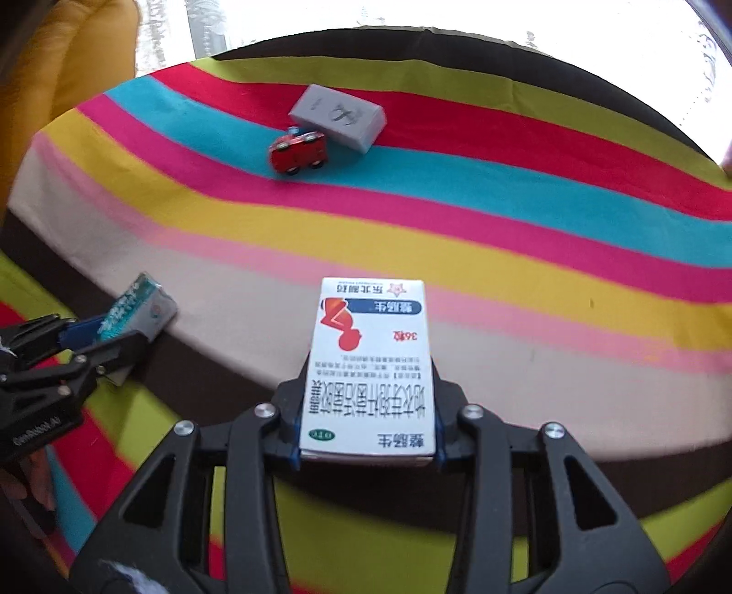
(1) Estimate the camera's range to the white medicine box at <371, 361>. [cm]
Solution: about 9.1 centimetres
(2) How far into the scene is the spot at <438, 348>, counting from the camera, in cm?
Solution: about 15.6 centimetres
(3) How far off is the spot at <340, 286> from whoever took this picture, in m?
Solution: about 0.110 metres
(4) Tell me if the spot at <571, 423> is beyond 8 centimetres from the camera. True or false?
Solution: true
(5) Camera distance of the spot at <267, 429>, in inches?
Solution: about 2.8 inches
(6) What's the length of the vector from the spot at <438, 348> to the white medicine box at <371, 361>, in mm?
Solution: about 77 millimetres
